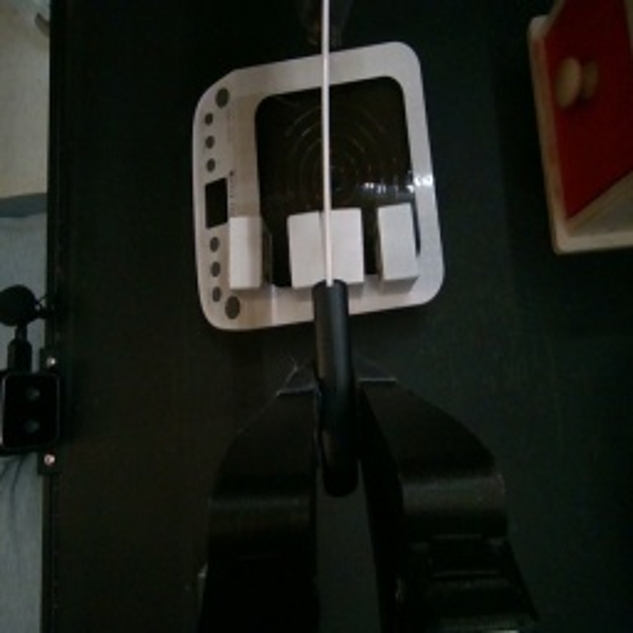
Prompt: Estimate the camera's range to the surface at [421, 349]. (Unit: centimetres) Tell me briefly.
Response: From the lens, the surface at [421, 349] is about 30.9 cm away.

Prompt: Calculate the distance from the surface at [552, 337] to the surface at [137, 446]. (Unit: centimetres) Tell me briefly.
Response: The distance separating the surface at [552, 337] and the surface at [137, 446] is roughly 33.6 cm.

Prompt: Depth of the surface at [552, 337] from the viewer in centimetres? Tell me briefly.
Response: The distance between the lens and the surface at [552, 337] is 30.6 cm.

